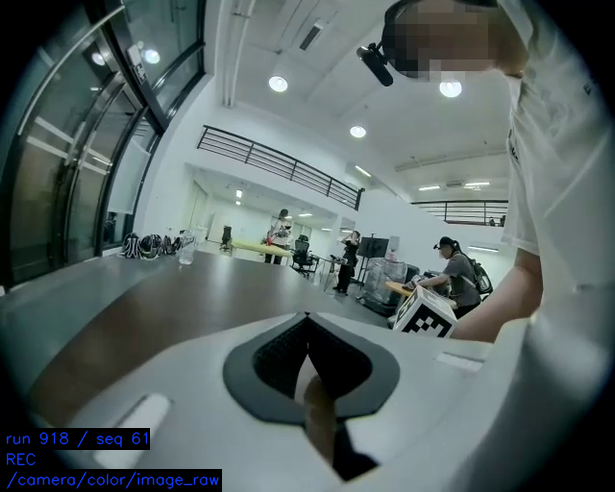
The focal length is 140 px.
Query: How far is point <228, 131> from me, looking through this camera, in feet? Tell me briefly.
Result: Maybe 11.1 ft.
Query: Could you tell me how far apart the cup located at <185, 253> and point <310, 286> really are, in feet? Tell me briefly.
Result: Just about 2.2 ft.
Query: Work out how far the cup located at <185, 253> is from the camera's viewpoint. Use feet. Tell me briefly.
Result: Somewhere near 1.9 ft.
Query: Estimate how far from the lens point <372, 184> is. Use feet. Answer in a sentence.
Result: I'd say 22.7 ft.
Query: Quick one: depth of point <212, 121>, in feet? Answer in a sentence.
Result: The depth is 10.1 ft.
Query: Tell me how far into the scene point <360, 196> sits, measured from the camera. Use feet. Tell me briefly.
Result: Roughly 18.3 ft.
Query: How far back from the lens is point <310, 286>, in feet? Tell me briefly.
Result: About 2.6 ft from the camera.
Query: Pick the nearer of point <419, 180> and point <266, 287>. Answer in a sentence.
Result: The nearer one is point <266, 287>.
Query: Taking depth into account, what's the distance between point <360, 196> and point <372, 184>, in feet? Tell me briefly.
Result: Around 7.1 ft.
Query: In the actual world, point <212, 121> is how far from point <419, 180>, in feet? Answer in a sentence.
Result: It's about 31.2 ft.
